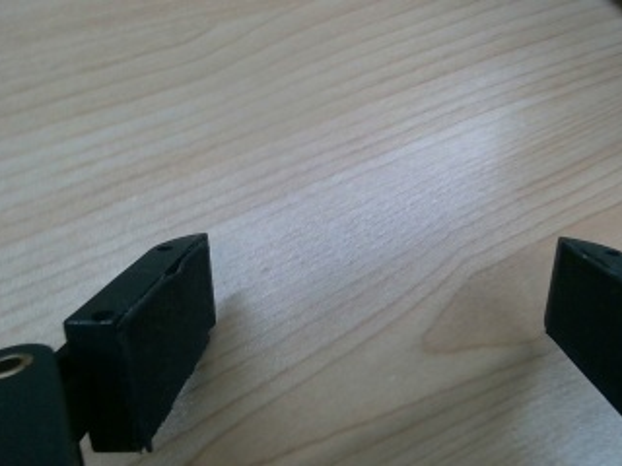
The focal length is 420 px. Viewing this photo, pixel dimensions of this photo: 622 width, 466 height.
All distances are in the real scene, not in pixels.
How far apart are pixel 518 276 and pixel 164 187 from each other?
101 mm

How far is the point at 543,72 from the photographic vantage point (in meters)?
0.14

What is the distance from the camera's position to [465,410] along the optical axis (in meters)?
0.10

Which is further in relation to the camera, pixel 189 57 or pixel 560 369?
pixel 189 57

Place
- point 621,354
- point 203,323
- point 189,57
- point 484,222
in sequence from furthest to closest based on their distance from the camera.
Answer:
point 189,57
point 484,222
point 203,323
point 621,354

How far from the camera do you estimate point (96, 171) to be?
12.7 centimetres

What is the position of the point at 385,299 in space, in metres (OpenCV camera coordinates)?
(0.019, 0.017, 0.107)

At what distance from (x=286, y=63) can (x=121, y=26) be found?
0.204ft

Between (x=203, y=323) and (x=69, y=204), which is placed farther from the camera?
(x=69, y=204)

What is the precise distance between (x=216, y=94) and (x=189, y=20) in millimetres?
38

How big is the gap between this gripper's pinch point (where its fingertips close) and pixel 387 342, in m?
0.02

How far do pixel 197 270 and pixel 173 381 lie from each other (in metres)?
0.02

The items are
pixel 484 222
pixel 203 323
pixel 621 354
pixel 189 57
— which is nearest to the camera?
pixel 621 354

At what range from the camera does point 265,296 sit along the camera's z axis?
0.357ft

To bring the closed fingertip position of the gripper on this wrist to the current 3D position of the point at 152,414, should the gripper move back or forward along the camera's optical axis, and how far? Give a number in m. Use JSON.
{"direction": "back", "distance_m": 0.043}

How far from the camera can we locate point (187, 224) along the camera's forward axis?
11.9 cm

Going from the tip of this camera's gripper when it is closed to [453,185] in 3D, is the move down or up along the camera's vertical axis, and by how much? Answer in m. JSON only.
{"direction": "up", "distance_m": 0.022}

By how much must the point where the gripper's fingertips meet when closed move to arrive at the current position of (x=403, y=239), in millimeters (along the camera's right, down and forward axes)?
(8, -6, 2)

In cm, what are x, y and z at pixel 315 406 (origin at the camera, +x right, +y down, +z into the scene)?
(0.1, 4.0, 9.7)

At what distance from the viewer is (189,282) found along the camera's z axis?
0.08 m

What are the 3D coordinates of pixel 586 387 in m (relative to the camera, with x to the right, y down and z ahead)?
(0.066, 0.037, 0.096)

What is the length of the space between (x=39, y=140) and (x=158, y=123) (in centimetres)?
3.5

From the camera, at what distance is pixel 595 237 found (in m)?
0.11

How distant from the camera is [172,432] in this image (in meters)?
0.10

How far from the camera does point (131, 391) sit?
65mm

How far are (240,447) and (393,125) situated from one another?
0.10m
